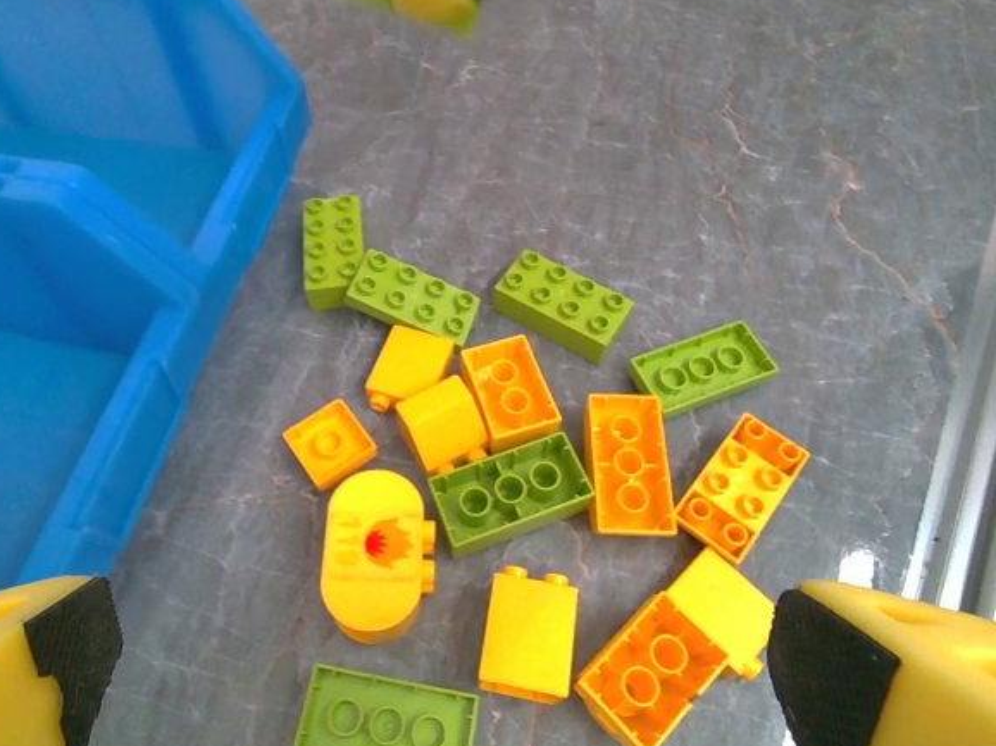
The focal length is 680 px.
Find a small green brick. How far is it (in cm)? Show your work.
Position in the image: (393, 290)
Edge pixels: (356, 275), (471, 325)
Apparent size = √((471 - 356)² + (325 - 275)²) = 125 px
Actual size ≈ 6.3 cm
Depth = focal length · actual size / apparent size = 680 · 6.3 / 125 = 34.3 cm
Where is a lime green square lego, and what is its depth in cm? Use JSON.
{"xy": [717, 362], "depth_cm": 32.9}
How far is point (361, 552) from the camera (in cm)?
26.2
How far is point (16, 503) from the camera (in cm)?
30.7
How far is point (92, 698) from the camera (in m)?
0.088
